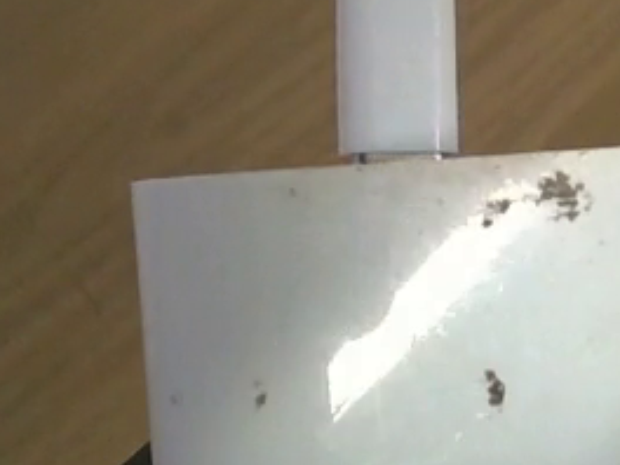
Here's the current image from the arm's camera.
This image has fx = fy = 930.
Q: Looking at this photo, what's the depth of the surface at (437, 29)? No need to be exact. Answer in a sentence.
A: From the look of it, the surface at (437, 29) is 7 cm from the camera.
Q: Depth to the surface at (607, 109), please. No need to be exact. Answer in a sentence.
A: The distance from the camera to the surface at (607, 109) is 26 cm.
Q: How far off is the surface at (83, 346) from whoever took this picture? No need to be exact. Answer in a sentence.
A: The estimated depth of the surface at (83, 346) from the camera is 28 cm.
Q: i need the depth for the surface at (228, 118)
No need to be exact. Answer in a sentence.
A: From where the picture was taken, the surface at (228, 118) is about 29 cm away.
